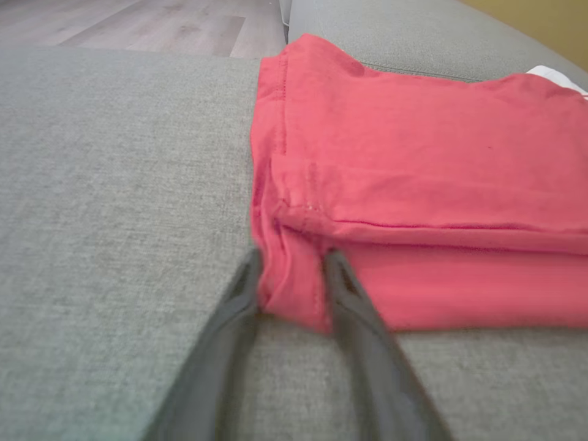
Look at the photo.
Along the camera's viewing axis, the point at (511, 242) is 0.107 m out.
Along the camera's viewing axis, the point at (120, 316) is 0.080 m out.
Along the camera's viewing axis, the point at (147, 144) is 0.137 m out.
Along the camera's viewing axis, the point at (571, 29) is 0.672 m out.
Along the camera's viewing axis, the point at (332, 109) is 0.172 m out.
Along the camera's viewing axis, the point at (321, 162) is 0.127 m out.
